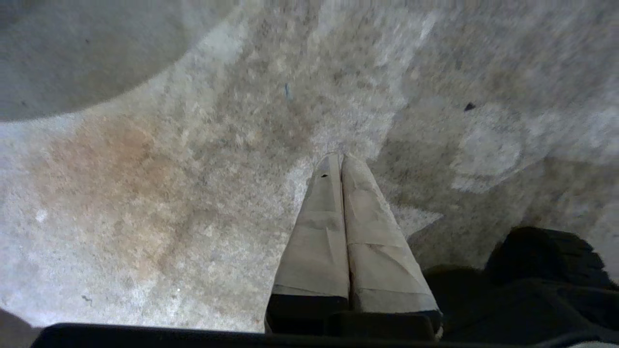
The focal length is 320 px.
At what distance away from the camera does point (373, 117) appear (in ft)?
1.430

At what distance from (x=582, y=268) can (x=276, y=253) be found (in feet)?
1.352

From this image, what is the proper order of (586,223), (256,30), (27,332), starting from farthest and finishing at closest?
(27,332) > (586,223) > (256,30)

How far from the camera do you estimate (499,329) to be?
290mm

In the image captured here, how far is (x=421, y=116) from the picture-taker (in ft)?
1.421

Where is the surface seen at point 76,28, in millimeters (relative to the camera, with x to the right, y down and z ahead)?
(-310, -200, 412)

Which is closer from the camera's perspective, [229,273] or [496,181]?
[496,181]

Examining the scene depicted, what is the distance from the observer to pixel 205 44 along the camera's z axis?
1.350 ft

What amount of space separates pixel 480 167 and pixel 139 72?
50.3 centimetres

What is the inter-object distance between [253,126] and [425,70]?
246 mm

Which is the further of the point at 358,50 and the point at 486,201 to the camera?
the point at 486,201

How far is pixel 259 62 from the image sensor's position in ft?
1.368

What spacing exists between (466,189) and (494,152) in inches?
2.54

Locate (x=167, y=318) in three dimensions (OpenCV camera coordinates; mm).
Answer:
(-264, 260, 576)

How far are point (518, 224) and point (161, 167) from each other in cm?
55.9

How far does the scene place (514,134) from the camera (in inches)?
17.17

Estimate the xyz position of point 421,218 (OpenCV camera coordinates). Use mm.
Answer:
(174, 62, 487)

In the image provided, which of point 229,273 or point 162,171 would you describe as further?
point 229,273

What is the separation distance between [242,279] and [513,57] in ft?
1.718

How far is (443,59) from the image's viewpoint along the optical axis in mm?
406

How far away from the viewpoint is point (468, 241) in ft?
1.633

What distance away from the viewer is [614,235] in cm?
48.3

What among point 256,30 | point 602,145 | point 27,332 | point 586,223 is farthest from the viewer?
point 27,332
